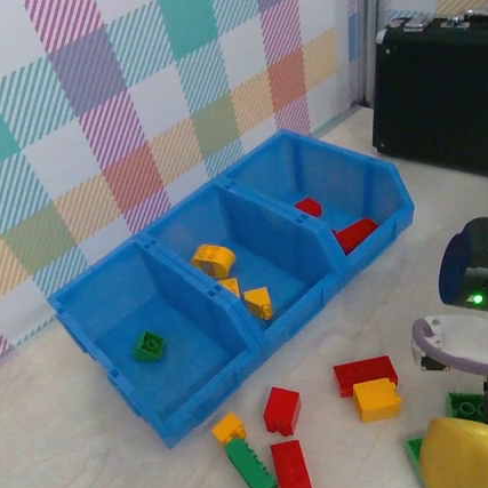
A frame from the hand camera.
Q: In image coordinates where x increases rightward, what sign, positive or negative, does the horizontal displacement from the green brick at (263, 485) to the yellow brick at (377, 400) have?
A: positive
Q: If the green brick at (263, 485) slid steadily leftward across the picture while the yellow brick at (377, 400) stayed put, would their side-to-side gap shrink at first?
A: no
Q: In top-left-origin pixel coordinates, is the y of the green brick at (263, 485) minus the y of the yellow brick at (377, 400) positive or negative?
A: positive
